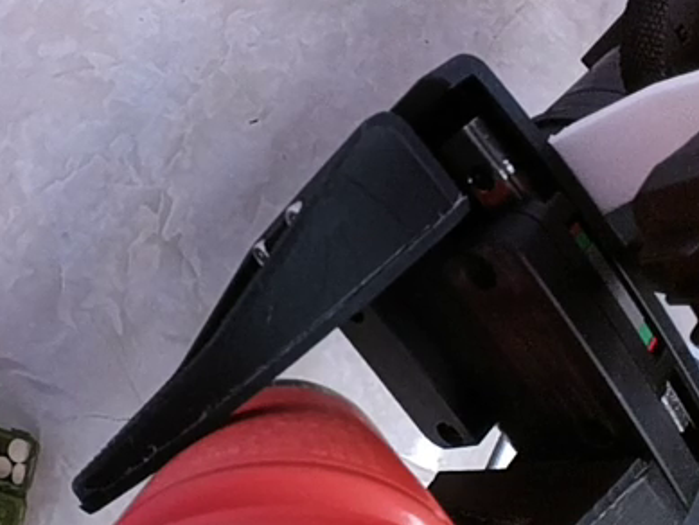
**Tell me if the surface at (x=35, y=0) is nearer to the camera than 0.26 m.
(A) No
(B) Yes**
(A) No

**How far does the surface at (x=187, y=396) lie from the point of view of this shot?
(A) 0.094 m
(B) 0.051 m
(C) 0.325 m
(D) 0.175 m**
(A) 0.094 m

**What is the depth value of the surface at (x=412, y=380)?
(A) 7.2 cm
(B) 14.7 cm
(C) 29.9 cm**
(B) 14.7 cm

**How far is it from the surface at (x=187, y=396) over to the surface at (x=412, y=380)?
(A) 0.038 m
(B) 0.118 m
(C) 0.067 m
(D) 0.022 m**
(C) 0.067 m

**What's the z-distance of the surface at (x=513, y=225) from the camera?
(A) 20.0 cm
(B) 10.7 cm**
(B) 10.7 cm

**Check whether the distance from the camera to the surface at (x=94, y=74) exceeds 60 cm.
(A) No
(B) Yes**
(A) No

